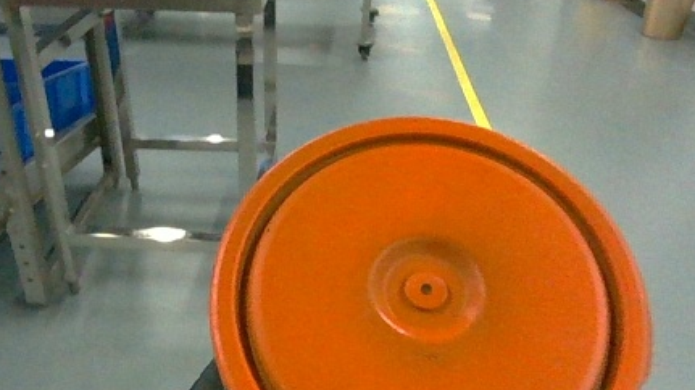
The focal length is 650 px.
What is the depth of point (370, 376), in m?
0.064
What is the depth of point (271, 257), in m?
0.067
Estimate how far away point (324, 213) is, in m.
0.068
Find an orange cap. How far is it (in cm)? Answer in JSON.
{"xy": [431, 310], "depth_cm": 6.6}
